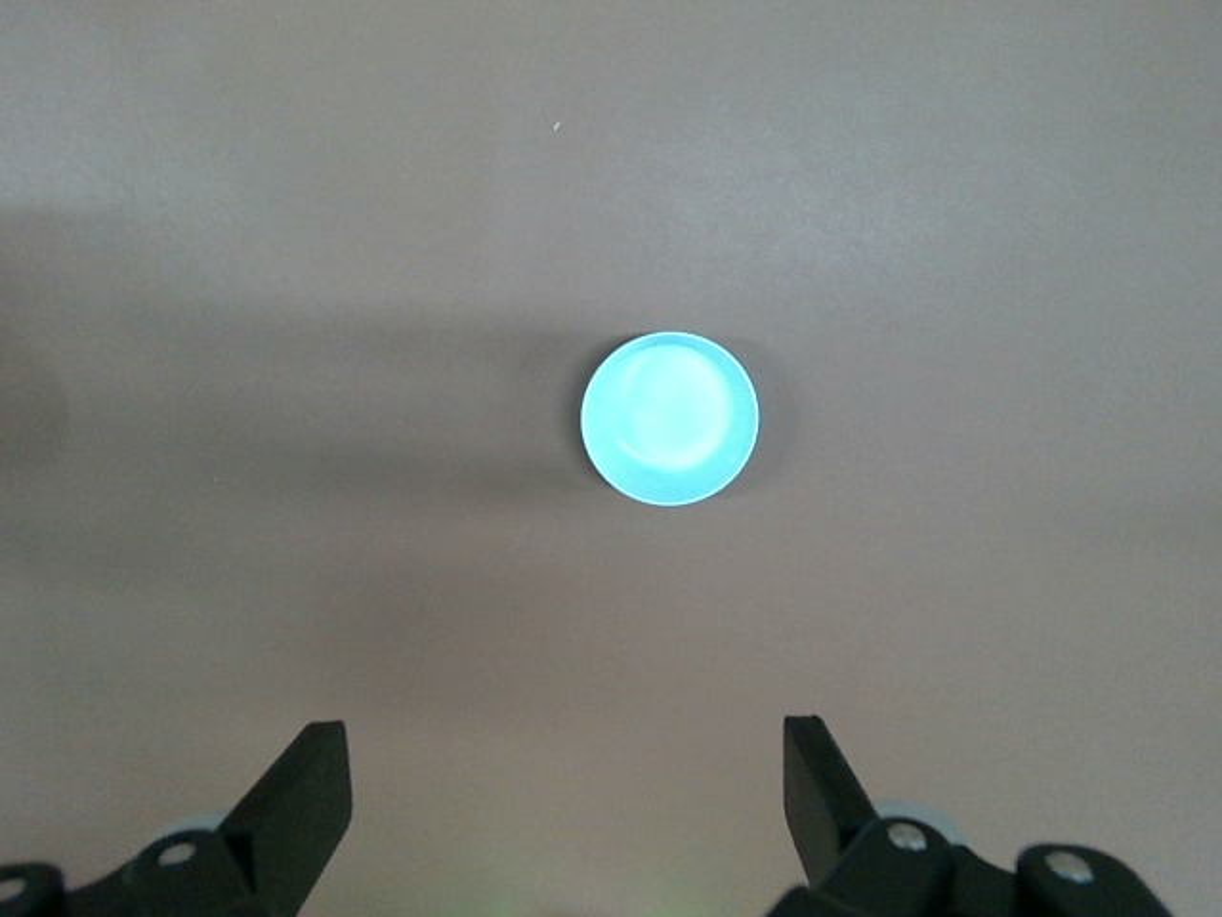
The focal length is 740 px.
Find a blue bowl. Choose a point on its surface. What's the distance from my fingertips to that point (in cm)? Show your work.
Where the fingertips would meet: at (567, 730), depth ≈ 16.4 cm
Blue bowl: at (669, 409), depth ≈ 53.6 cm
Ahead = object depth − fingertip depth = 53.6 − 16.4 = 37.2 cm
Right of the fingertips ≈ 4.9 cm
Down from the fingertips ≈ -9.7 cm
Total distance = √(ahead² + right² + down²) = √(37.2² + 4.9² + (-9.7)²) = 38.8 cm
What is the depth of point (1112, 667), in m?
0.575
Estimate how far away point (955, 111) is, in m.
0.479
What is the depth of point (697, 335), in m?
0.525
